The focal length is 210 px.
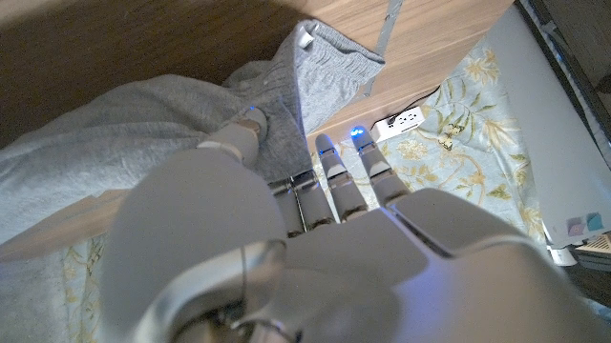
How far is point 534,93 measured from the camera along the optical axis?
4.311ft

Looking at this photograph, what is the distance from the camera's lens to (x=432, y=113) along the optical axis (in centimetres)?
68.8

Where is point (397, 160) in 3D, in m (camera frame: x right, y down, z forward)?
(0.320, -0.050, 0.705)

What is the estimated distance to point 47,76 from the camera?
20.2 centimetres

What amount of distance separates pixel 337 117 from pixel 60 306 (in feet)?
3.967

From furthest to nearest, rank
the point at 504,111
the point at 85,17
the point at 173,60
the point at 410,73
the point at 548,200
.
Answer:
the point at 548,200 → the point at 504,111 → the point at 410,73 → the point at 173,60 → the point at 85,17

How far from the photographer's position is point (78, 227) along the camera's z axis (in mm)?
659

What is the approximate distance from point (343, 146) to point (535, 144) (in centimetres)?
139.4

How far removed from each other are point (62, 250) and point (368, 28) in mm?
1275

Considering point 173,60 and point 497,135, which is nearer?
point 173,60

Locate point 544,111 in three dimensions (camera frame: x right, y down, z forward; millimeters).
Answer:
(1478, -363, 1294)

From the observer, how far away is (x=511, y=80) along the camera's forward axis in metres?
1.346

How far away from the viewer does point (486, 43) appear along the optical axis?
636 mm

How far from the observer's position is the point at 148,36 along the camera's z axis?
0.650 feet

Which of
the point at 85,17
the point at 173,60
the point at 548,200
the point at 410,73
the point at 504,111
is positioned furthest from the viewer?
the point at 548,200

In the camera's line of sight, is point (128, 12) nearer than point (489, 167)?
Yes

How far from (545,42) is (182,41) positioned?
79.19 inches

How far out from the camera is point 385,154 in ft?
2.330

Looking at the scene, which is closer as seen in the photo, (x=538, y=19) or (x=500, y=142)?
(x=500, y=142)

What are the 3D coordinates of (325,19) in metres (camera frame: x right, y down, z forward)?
(0.028, -0.167, 0.245)

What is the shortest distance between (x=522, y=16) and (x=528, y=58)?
26.5 cm

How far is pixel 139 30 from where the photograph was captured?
0.191m

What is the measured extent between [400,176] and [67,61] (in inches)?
29.22
